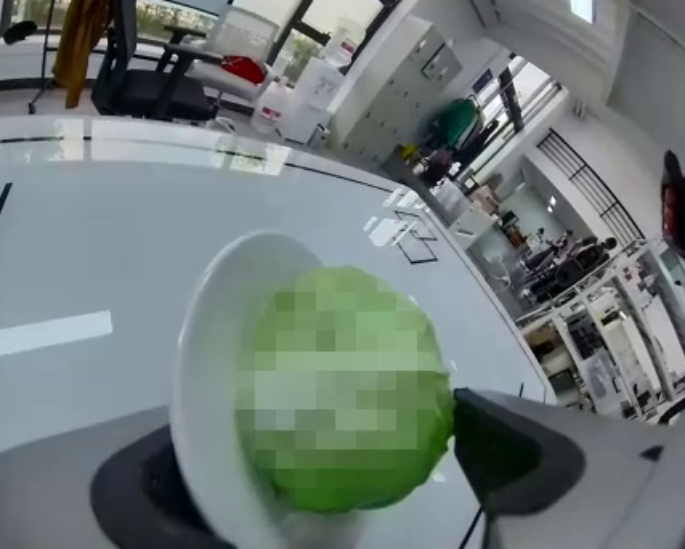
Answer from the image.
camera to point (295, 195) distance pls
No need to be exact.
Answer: about 11 inches
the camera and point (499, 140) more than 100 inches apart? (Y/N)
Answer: Y
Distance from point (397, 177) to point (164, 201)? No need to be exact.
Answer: about 141 inches
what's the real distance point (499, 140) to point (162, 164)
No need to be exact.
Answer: about 294 inches
